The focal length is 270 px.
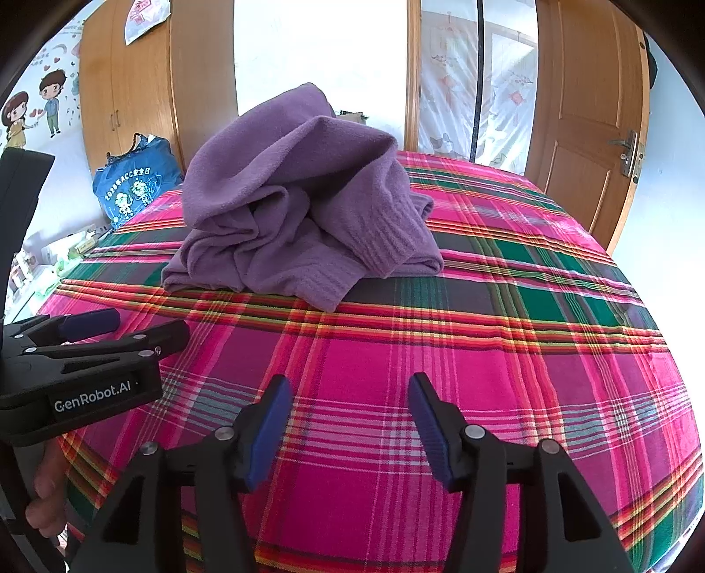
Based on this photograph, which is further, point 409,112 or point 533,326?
point 409,112

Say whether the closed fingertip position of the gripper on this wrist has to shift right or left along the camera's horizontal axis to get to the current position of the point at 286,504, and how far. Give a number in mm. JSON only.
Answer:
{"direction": "left", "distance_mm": 27}

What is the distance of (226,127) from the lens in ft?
0.51

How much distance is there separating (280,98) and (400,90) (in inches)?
50.40

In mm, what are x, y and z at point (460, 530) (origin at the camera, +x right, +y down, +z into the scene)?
(25, 50, 42)

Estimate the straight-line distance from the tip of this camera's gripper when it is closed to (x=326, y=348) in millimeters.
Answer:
28

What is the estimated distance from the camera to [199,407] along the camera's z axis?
0.383 feet

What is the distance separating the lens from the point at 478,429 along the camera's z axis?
0.07m

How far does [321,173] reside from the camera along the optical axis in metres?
0.15

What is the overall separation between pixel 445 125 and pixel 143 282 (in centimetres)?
173.1

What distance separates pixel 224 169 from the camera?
0.15 m

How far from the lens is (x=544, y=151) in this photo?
102.9 cm

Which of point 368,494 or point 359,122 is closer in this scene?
point 368,494

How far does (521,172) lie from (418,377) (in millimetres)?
1929

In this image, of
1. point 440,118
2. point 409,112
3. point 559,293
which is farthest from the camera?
point 440,118

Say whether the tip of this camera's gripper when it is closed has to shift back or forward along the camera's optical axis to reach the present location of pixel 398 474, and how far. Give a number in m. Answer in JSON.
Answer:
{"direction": "back", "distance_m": 0.032}

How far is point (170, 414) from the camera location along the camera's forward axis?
0.367ft

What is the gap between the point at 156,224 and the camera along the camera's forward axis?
0.31m

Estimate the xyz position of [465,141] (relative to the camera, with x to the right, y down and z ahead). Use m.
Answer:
(0.712, -1.052, 1.343)

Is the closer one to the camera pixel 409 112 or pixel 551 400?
pixel 551 400

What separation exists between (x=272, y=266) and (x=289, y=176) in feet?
0.19

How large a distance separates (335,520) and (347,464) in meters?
0.03

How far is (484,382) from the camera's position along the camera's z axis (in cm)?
12.9

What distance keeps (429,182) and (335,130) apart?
306 millimetres

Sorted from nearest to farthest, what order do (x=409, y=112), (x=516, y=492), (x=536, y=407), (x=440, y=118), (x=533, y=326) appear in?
(x=516, y=492) < (x=536, y=407) < (x=533, y=326) < (x=409, y=112) < (x=440, y=118)

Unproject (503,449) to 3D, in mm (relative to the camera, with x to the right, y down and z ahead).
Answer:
(46, 42, 64)

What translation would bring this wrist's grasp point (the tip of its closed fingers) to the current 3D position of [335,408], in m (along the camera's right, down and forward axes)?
(-0.009, 0.010, -0.008)
